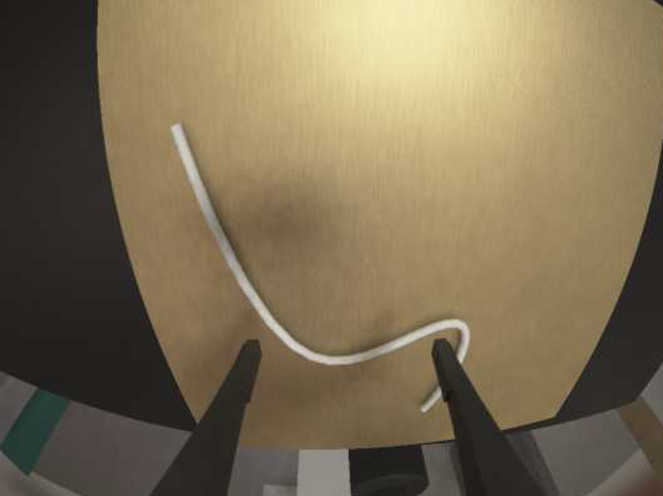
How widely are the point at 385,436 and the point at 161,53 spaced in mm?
336

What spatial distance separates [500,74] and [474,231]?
91mm

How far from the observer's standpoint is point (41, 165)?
15.5 cm

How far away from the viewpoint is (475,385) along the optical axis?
23.7cm

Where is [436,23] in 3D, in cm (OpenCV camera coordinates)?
(5.1, -11.2, 13.0)

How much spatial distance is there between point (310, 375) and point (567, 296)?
0.669 feet

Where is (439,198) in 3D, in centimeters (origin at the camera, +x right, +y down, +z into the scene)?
(5.8, -2.7, 17.0)

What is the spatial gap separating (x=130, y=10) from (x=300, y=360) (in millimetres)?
246

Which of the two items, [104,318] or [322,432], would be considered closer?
[104,318]

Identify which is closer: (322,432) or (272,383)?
(272,383)

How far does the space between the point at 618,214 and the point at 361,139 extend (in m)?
0.20

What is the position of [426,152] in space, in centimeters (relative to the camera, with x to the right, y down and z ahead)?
(4.9, -5.0, 15.9)

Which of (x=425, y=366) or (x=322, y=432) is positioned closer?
(x=425, y=366)

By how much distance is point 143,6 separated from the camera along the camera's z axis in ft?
0.40

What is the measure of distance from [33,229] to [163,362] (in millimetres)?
149

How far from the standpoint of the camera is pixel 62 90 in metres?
0.14

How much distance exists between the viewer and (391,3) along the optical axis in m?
0.13

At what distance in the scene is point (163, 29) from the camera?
12.8 centimetres

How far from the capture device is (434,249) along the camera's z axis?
0.18 meters

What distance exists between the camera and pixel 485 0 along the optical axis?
122 mm

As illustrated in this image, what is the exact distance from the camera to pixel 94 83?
0.14m
